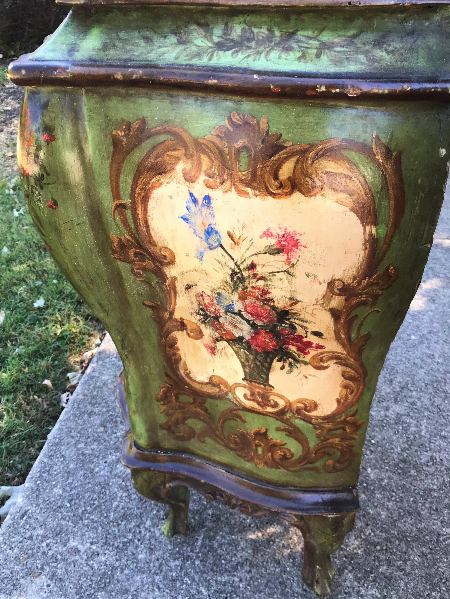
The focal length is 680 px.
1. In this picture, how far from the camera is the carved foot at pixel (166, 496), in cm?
91.1 centimeters
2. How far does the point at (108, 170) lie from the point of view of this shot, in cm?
61.8 centimeters
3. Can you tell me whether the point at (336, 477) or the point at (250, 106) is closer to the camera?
The point at (250, 106)
